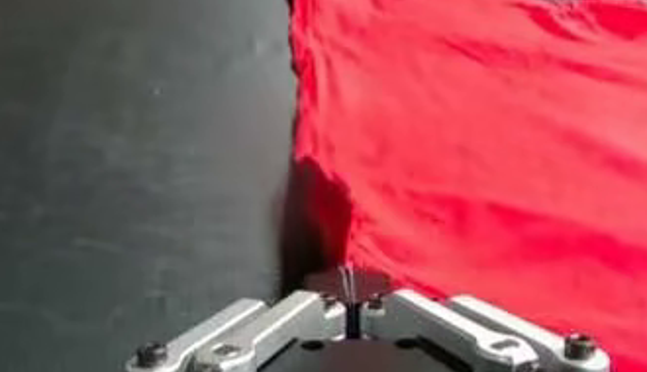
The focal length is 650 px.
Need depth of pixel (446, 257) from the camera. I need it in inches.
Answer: Somewhere near 11.1 inches.
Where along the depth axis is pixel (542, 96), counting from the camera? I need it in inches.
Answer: About 16.3 inches.
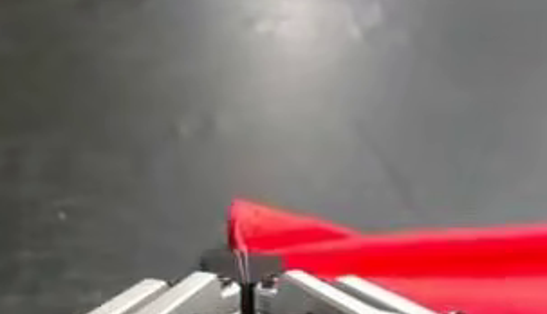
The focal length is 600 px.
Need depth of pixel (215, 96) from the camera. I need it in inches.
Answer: Somewhere near 13.8 inches.
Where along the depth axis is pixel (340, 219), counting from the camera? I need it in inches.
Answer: About 10.9 inches.
